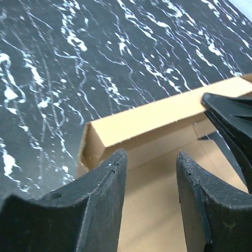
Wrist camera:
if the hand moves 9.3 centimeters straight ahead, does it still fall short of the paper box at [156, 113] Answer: No.
